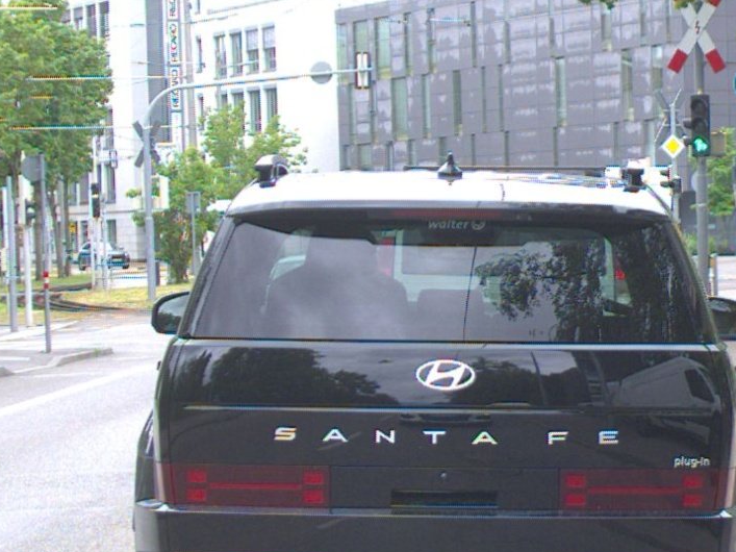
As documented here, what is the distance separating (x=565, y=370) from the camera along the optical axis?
969 centimetres

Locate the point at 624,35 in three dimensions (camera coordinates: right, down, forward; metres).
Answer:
(3.56, -3.32, 49.52)

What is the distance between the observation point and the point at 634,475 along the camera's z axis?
381 inches

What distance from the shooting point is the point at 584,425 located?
9.71 metres

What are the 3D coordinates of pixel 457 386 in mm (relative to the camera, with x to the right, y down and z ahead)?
(241, 298, 9627)

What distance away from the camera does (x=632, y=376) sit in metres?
9.83

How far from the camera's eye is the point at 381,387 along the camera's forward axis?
9.74 m

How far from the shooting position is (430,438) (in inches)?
383

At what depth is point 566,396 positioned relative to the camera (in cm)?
966

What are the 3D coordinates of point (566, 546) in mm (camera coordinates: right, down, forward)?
(542, 729, 9696)

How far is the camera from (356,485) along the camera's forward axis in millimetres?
9776

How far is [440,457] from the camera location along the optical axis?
980cm
